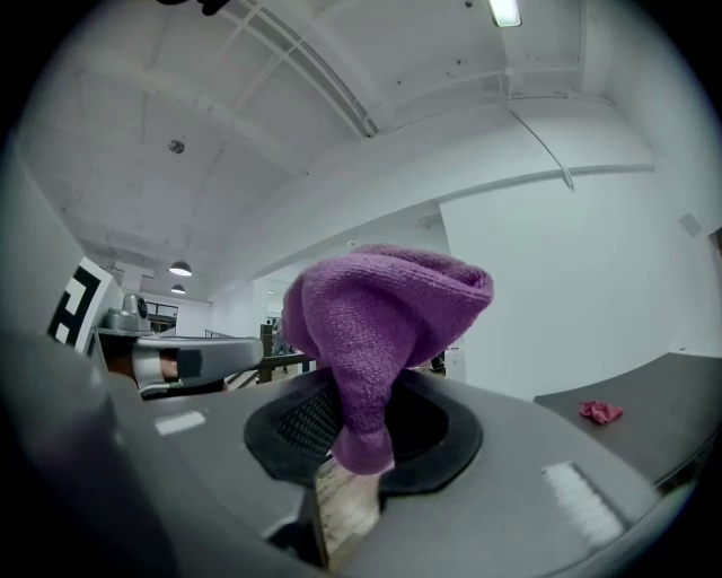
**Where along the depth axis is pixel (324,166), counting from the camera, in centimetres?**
201 centimetres

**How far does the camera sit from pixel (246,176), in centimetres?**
227 centimetres

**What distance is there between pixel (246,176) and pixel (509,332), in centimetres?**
389 centimetres

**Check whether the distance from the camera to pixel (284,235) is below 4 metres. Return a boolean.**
true

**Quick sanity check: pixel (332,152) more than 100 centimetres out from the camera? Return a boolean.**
true

